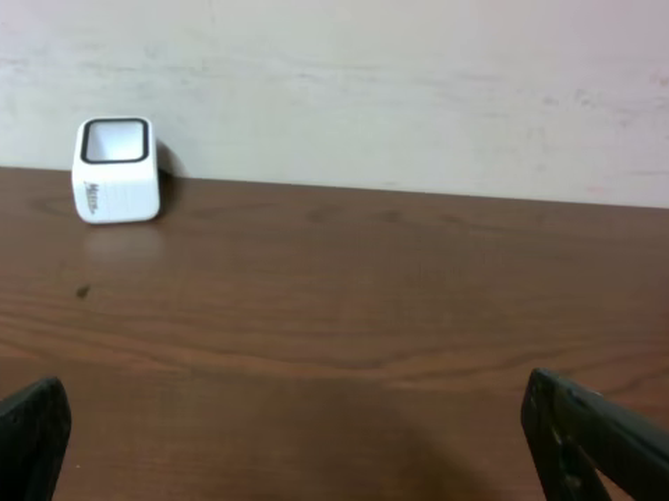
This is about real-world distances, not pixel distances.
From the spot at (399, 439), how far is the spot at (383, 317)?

Around 119 mm.

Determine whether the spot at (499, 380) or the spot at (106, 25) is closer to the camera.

I'd say the spot at (499, 380).

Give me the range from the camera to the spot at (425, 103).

Roughly 570 mm from the viewpoint.

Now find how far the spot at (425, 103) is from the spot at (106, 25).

I get 393 mm.

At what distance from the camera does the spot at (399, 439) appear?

I'd say 284 mm.

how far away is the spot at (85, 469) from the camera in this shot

240 mm or so.

